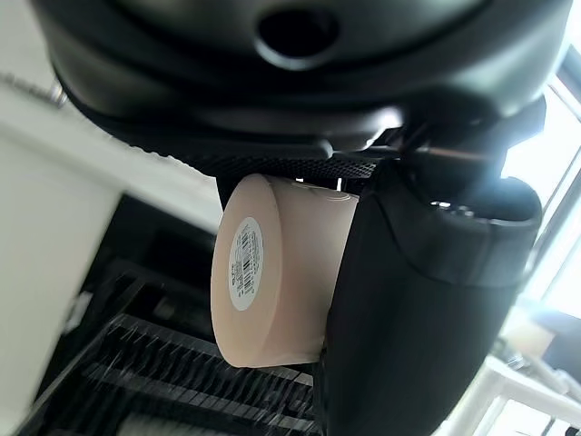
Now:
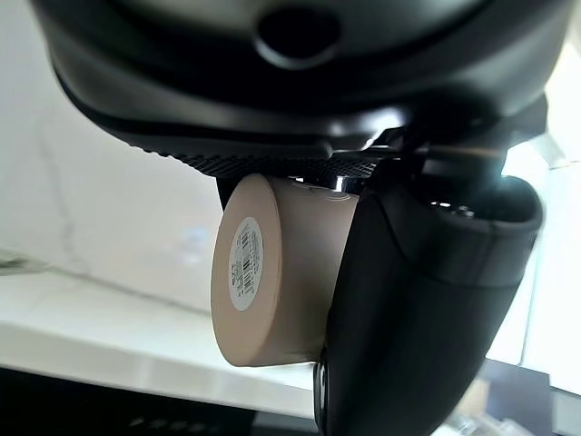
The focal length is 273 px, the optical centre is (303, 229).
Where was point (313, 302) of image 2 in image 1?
moved
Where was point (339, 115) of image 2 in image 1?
on the gripper
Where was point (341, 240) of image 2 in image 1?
moved
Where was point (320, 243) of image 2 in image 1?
moved
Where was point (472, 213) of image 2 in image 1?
on the gripper
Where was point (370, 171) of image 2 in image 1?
on the gripper
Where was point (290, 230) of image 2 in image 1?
moved
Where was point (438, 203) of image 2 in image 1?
on the gripper
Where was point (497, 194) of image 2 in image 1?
on the gripper
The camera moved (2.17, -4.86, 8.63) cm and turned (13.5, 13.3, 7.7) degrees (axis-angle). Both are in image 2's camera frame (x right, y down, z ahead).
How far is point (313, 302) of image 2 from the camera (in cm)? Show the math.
Match in image 1: it moved, so can't triangulate
Depth by eye ≈ 8.0 cm
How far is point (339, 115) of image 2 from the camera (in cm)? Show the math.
Match in image 1: it moves with the camera, so can't triangulate
Depth by eye ≈ 5.3 cm
